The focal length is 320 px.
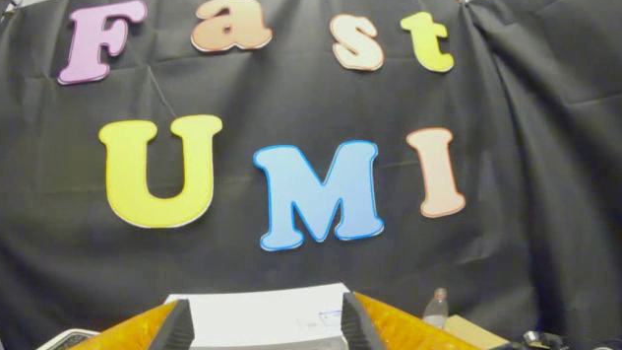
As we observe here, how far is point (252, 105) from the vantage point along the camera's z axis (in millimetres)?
873

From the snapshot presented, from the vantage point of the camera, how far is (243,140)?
33.64 inches

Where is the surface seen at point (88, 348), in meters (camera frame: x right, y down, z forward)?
(-0.081, 0.079, 0.080)

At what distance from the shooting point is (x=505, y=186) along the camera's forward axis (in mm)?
974

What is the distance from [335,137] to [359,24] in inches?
19.52

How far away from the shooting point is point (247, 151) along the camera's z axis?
0.852 meters

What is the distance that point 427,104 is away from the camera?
39.96 inches

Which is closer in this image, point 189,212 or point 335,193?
point 189,212

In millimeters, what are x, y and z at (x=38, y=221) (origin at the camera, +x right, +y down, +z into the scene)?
(-738, 162, 619)

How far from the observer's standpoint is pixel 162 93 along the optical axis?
0.809 metres

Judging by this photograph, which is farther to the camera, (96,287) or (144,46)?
(144,46)

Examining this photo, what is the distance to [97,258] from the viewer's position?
0.668m

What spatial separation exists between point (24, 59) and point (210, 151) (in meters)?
0.787

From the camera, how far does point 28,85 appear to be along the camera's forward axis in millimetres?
658

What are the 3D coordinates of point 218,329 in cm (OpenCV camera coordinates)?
(-15.5, 32.4, 49.4)

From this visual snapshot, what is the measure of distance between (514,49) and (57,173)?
1607 millimetres

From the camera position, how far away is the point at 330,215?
2.883 ft

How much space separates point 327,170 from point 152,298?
2.079 ft

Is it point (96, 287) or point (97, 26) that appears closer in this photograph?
point (96, 287)

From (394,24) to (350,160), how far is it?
25.10 inches

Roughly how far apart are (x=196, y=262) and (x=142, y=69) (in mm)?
664
